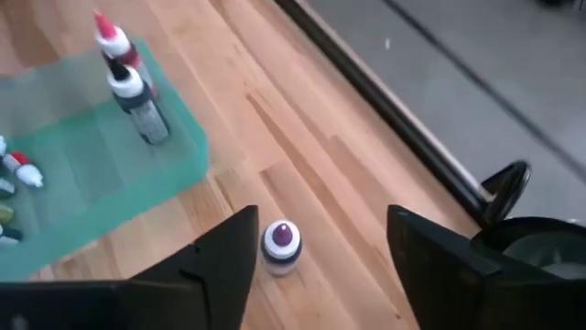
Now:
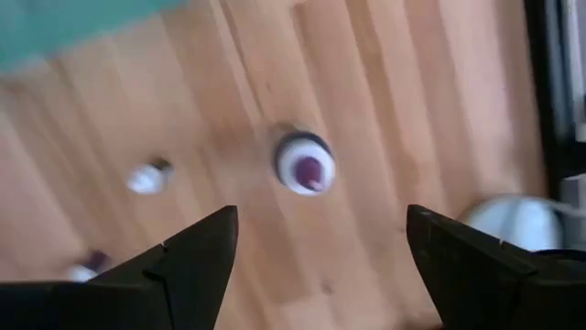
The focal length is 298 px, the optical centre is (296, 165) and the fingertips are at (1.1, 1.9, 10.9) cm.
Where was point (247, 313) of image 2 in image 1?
out of view
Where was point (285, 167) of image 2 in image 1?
[267, 237]
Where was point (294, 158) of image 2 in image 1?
[272, 227]
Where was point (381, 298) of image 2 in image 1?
out of view
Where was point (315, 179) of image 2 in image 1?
[288, 237]
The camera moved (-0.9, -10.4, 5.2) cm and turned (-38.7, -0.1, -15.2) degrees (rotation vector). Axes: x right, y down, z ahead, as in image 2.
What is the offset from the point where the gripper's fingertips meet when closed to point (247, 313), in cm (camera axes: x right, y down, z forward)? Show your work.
Same point in image 1: out of view, so can't triangulate
Estimated depth ≈ 27.7 cm
Right of the camera = (x - centre x) · depth / focal length = (247 - 296) · 27.7 / 298 = -4.6 cm
Down from the camera = (y - centre y) · depth / focal length = (313 - 165) · 27.7 / 298 = 13.8 cm
From the fingertips = (right, down, depth) - fingertips = (-4.6, 13.8, 27.7) - (1.1, 1.9, 10.9) = (-5.7, 11.9, 16.8) cm
Between the fingers? no
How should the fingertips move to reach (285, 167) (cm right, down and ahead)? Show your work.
Same point in image 1: (267, 237)
Lens distortion: small
Without the rotation = (267, 237) rotated by (38.7, 0.1, 15.2) degrees = (275, 16)
Parallax in y = 16 - 167 = -151 px
Pixels from centre = 16 - 165 = -149 px
Depth = (focal length · move down - pixels from centre · move ahead) / parallax = (298 · (-10.4) - (-149) · 5.2) / (-151) = (-3099.2 - (-774.8)) / (-151) = -2324.4 / (-151) = 15.4 cm
Right of the camera = (x - centre x) · depth / focal length = (285 - 296) · 15.4 / 298 = -0.6 cm
Down from the camera = (y - centre y) · depth / focal length = (167 - 165) · 15.4 / 298 = 0.1 cm
From the fingertips = (right, down, depth) - fingertips = (-0.6, 0.1, 15.4) - (1.1, 1.9, 10.9) = (-1.7, -1.8, 4.5) cm
Between the fingers? no
